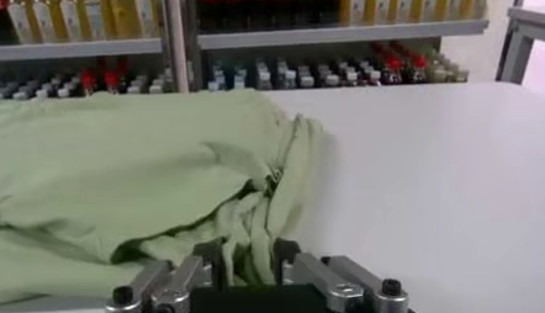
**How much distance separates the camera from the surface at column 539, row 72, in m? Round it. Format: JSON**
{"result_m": 1.98}

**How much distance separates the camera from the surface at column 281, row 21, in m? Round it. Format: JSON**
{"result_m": 1.15}

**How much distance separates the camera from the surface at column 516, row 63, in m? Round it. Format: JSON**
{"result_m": 1.10}

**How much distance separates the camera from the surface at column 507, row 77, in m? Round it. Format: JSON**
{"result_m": 1.13}

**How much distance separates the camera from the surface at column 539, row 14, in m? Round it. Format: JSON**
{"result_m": 0.97}

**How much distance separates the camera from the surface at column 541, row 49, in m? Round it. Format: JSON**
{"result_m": 1.93}

